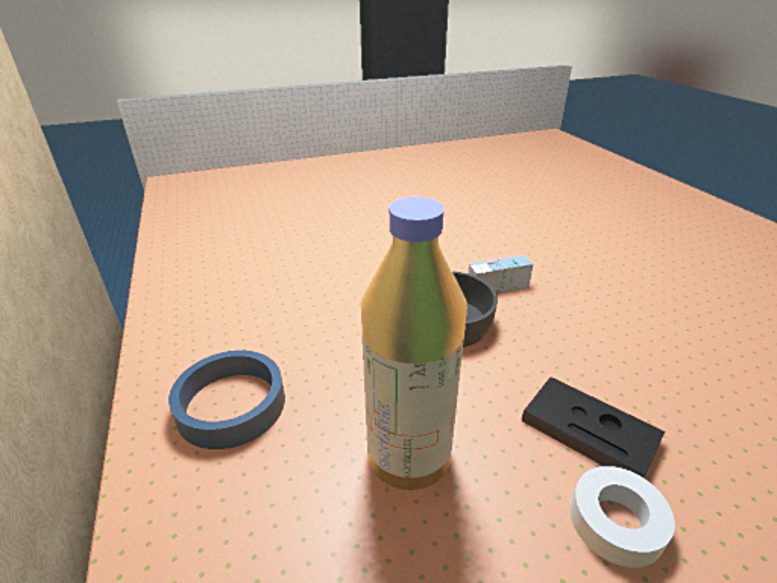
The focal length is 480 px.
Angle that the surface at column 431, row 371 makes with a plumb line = 0 deg
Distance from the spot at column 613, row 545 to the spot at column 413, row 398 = 16 cm
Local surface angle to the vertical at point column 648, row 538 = 90 deg
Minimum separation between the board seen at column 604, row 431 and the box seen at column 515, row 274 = 15 cm
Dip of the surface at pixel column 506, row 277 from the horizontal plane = 89 deg
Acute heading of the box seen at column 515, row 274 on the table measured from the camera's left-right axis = 16 deg
